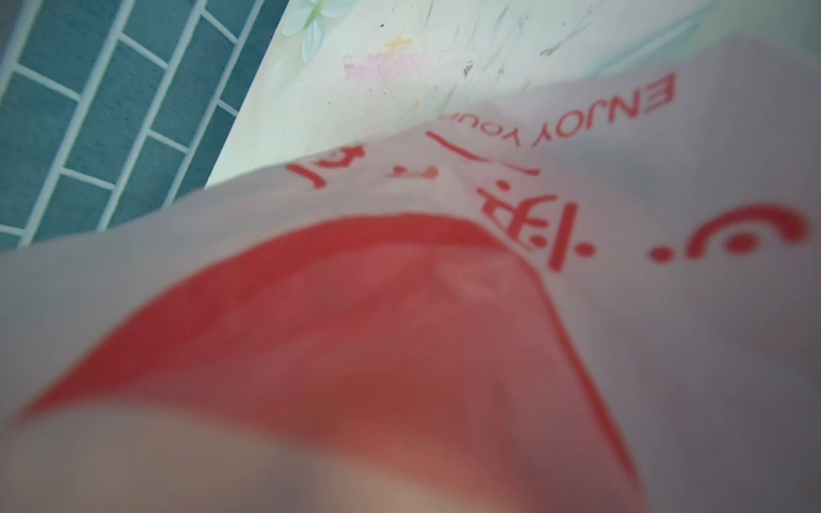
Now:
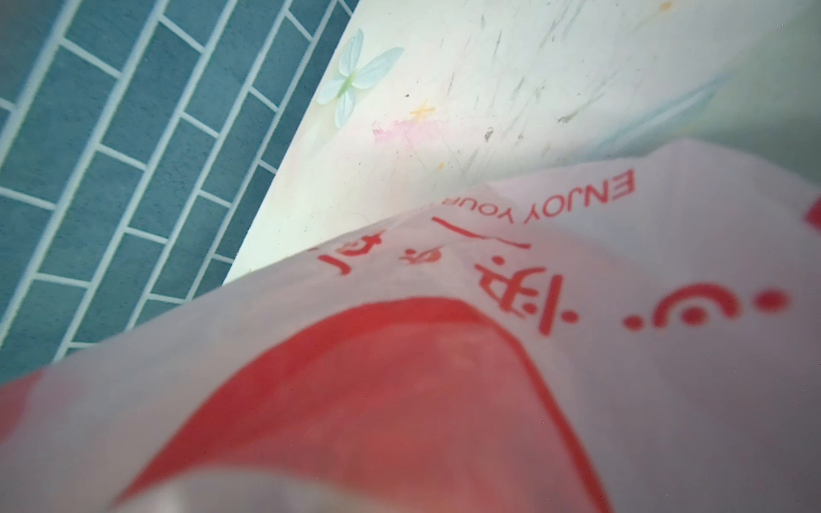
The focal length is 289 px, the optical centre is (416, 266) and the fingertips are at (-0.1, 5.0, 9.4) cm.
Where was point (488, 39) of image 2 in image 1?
out of view
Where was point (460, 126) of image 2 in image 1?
[437, 60]
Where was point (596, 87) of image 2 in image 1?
[581, 16]
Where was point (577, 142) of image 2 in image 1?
[559, 77]
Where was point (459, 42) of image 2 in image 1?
out of view
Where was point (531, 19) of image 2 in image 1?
out of view
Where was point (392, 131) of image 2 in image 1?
[365, 65]
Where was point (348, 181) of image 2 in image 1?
[317, 122]
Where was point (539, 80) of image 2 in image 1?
[524, 9]
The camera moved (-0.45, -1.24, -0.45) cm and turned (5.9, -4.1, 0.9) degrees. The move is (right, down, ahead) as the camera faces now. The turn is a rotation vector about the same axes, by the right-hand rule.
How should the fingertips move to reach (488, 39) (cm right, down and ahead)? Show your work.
Match in image 1: out of view, so can't triangulate
Depth by eye ~ 19.3 cm
Right of the camera ~ 4.8 cm
Down from the camera ~ -14.3 cm
Offset = (right, down, depth) - fingertips = (4.8, -14.3, 19.3) - (-0.1, 5.0, 9.4) = (4.9, -19.3, 9.9) cm
Would closing now pinch that exact spot? no
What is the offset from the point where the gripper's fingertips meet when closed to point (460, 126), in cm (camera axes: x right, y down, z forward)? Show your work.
Match in image 1: (437, 60)
Lens distortion: small, but non-square pixels can throw off triangulation
Depth by eye ~ 18.6 cm
Right of the camera ~ 2.8 cm
Down from the camera ~ -8.5 cm
Offset = (right, down, depth) - fingertips = (2.8, -8.5, 18.6) - (-0.1, 5.0, 9.4) = (2.9, -13.5, 9.2) cm
Would closing now pinch that exact spot? no
